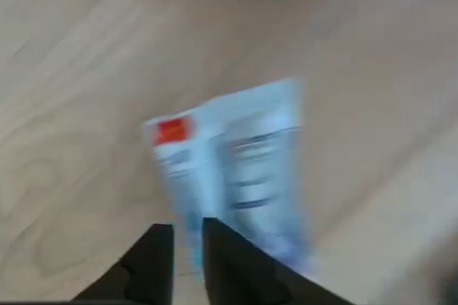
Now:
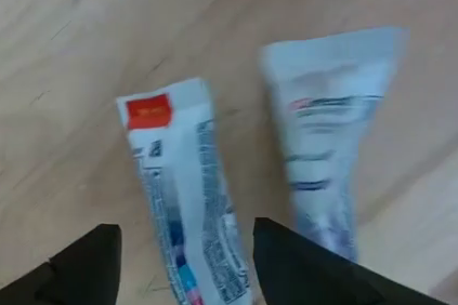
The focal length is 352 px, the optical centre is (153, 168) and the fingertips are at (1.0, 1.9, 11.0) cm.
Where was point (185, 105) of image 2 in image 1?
[203, 123]
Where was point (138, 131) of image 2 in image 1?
[165, 144]
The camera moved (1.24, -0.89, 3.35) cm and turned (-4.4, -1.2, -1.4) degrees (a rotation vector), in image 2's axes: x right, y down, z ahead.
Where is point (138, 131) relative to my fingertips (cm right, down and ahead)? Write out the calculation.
Match in image 1: (165, 144)
Lens distortion: small
Corrected for the turn = (165, 144) rotated by (4.4, 1.2, 1.4) degrees = (173, 117)
Disparity in x = 173 − 138 = 35 px
Pixels from centre = 173 − 153 = 20 px
Depth = (focal length × move right − pixels from centre × move ahead) / disparity = (352 × 1.24 − 20 × 3.35) / 35 = (436.48 − 67) / 35 = 369.48 / 35 = 10.6 cm
Right of the camera = (x − centre x) × depth / focal length = (138 − 153) × 10.6 / 352 = -0.5 cm
Down from the camera = (y − centre y) × depth / focal length = (131 − 168) × 10.6 / 352 = -1.1 cm
Offset = (right, down, depth) − fingertips = (-0.5, -1.1, 10.6) − (1.0, 1.9, 11.0) = (-1.5, -3.0, -0.4) cm
Would the fingertips close on that exact spot? no
